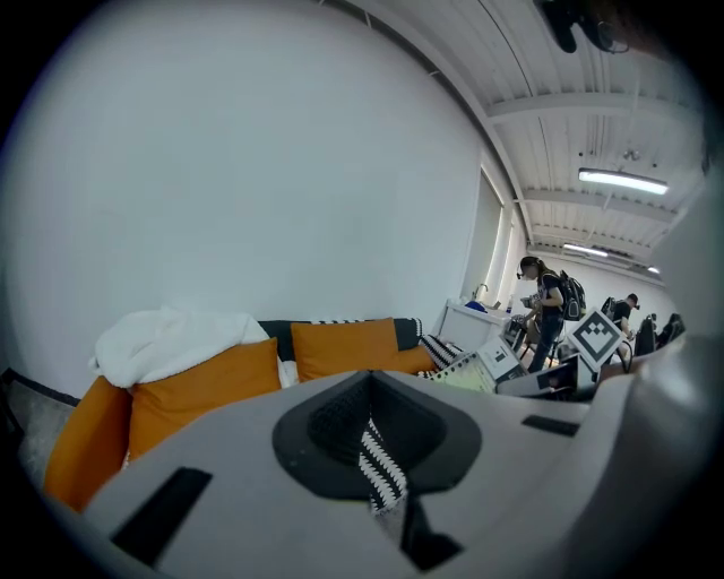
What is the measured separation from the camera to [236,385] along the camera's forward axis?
382mm

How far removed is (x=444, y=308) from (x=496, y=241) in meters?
2.251

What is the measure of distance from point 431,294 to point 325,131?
1233 mm

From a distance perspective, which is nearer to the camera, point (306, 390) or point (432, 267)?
point (306, 390)

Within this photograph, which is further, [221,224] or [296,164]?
[296,164]

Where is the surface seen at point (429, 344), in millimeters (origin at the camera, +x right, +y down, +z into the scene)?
(448, 380, 1088)

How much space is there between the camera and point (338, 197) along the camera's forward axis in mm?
718

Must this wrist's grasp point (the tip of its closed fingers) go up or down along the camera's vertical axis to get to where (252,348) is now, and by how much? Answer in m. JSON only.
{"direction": "down", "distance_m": 0.149}

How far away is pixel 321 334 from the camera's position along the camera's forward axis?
65.6 cm

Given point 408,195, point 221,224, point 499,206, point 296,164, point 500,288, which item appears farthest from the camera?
point 500,288

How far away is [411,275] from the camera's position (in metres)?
1.093

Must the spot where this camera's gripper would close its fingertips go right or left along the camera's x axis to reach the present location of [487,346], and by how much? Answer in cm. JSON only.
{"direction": "right", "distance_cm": 19.6}

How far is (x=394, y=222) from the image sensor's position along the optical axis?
0.921 metres

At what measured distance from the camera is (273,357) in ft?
1.724

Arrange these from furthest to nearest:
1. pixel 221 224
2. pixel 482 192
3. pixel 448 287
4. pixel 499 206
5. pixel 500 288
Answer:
pixel 500 288, pixel 499 206, pixel 482 192, pixel 448 287, pixel 221 224

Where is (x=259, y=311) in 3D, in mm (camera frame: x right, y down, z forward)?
(-420, 93, 628)

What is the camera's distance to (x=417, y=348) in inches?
41.40

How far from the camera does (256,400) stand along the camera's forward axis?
0.067m

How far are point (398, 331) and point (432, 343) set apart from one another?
0.924 ft

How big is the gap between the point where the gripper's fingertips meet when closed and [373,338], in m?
0.687

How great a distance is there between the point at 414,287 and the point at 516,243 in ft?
12.735

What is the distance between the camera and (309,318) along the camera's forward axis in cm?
76.6

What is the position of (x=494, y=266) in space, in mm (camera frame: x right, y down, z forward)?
(2404, -408, 2661)

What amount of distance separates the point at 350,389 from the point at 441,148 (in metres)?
1.585

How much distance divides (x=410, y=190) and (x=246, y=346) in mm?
1133

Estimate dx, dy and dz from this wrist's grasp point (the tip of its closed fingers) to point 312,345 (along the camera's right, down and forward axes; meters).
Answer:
(-0.201, 0.164, 0.509)

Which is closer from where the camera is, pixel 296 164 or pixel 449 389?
pixel 449 389
